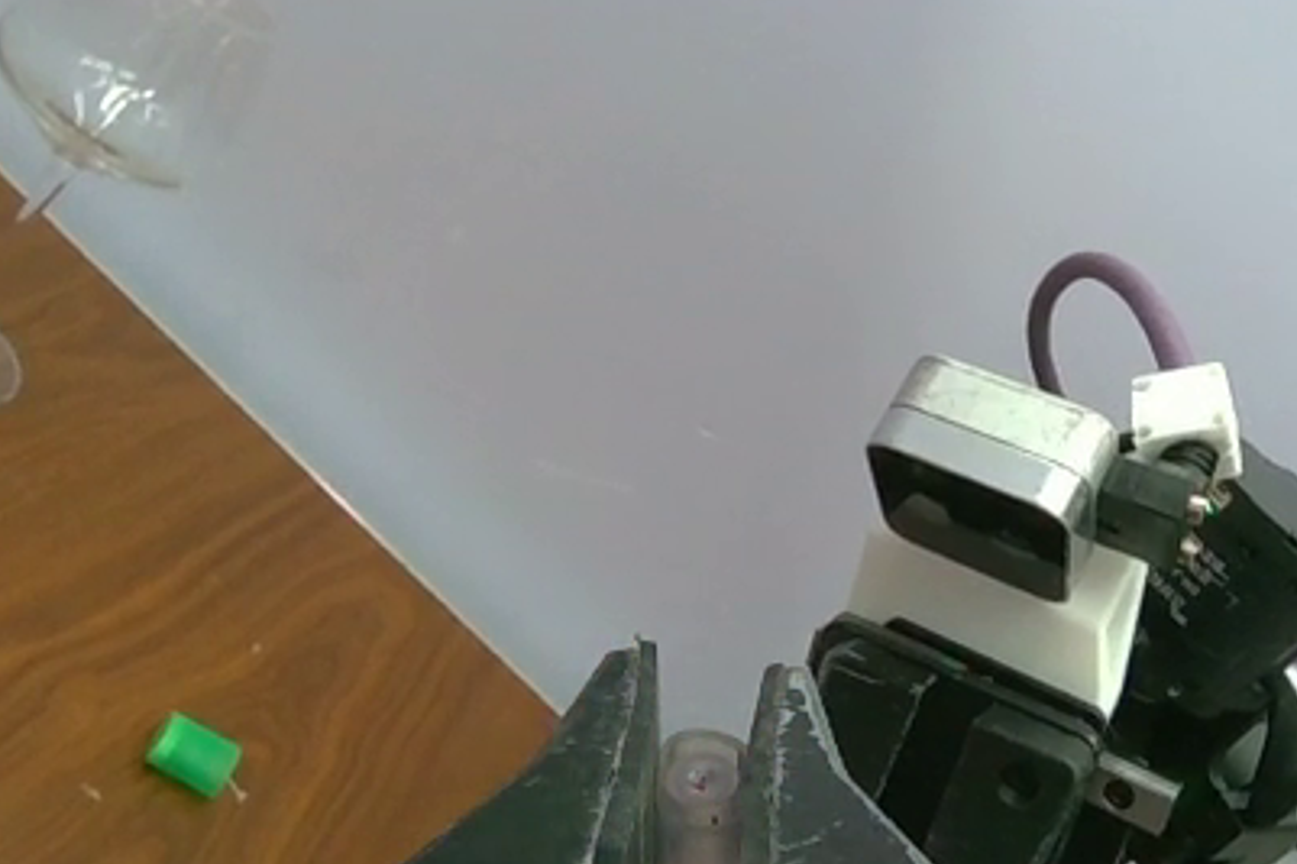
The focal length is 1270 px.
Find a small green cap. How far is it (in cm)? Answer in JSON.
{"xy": [189, 749], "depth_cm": 50.2}
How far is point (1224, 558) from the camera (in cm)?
29.7
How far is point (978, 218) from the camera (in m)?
0.70
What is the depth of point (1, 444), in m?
0.56
